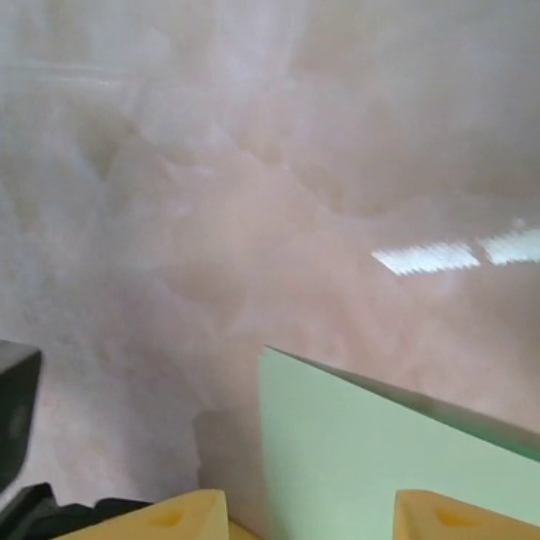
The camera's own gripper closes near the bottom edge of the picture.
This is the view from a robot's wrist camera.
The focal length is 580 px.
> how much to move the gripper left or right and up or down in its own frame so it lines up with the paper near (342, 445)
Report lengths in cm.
0.8 centimeters right / 2.8 centimeters down
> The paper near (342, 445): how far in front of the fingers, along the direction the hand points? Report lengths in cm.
5.1 centimeters
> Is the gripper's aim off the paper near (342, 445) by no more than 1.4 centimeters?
no
